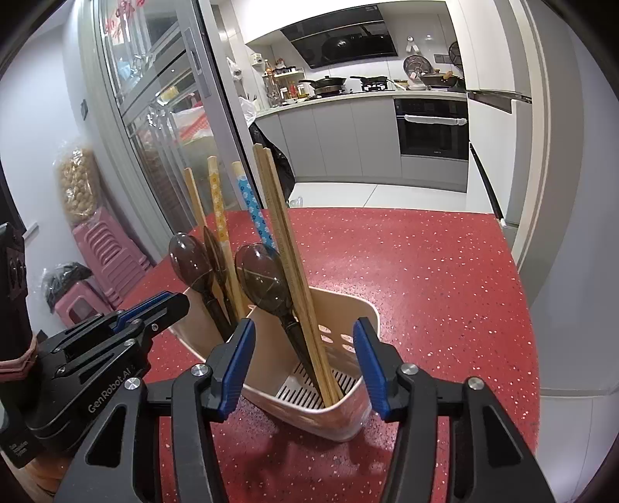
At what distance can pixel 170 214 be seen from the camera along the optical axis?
103.3cm

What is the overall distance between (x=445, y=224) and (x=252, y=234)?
0.408m

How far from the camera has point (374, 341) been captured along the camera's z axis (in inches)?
3.55

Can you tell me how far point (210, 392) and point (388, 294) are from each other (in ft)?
0.924

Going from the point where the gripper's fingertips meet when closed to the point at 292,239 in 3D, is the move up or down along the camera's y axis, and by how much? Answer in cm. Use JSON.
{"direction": "up", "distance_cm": 5.4}

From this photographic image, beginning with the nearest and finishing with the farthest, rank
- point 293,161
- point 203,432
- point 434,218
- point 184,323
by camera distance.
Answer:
1. point 203,432
2. point 184,323
3. point 434,218
4. point 293,161

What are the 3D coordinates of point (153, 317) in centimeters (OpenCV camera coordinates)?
(-10.0, 3.6, 13.4)

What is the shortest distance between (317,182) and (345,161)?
382mm

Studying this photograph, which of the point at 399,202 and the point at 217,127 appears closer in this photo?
the point at 217,127

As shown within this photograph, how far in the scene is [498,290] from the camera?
24.9cm

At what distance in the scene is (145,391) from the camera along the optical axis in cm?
6.2

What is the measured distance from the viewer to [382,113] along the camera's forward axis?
4.770 ft

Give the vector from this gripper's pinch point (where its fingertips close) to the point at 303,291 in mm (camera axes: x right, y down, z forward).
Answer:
(-1, -18, 34)

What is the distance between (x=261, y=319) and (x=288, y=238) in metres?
0.064

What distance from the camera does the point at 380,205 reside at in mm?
1627

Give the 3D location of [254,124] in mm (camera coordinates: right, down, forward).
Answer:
(-202, -584, 856)

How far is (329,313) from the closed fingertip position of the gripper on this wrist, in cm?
4.7

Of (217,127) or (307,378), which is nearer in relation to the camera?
(307,378)

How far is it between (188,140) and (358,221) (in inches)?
25.96

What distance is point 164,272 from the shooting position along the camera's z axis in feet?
1.641

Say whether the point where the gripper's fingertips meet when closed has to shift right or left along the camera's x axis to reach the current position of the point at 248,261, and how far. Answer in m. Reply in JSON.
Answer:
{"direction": "left", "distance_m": 0.039}

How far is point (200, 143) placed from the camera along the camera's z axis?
2.289ft

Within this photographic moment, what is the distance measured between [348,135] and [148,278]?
1.805 metres

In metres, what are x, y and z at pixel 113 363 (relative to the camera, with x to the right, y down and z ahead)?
(-0.091, 0.048, 0.079)

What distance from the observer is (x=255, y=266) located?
163 mm

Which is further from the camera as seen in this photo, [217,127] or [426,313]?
[217,127]

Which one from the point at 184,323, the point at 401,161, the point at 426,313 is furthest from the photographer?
the point at 401,161
